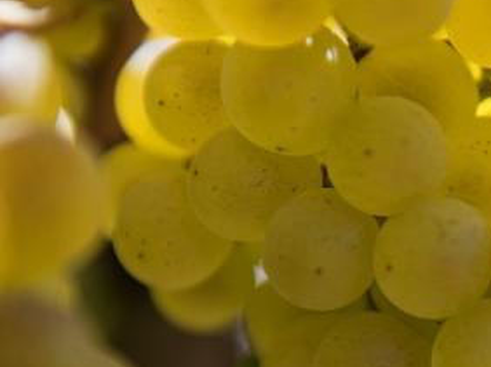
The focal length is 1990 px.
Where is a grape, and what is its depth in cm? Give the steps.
Pixel: (244, 185)
Endpoints: (188, 193), (321, 174)
Span in the image = √((321 - 188)² + (193 - 174)²) = 134 px
Physical span ≈ 1.5 cm
Distance from the camera = focal length · physical span / span in the image = 1990 · 1.5 / 134 = 22.3 cm
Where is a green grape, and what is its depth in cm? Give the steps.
Pixel: (289, 93)
Endpoints: (225, 106), (356, 77)
Span in the image = √((356 - 225)² + (106 - 77)²) = 134 px
Physical span ≈ 1.4 cm
Distance from the camera = focal length · physical span / span in the image = 1990 · 1.4 / 134 = 20.8 cm
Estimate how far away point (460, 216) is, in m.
0.21
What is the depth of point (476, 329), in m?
0.21
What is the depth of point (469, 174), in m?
0.22
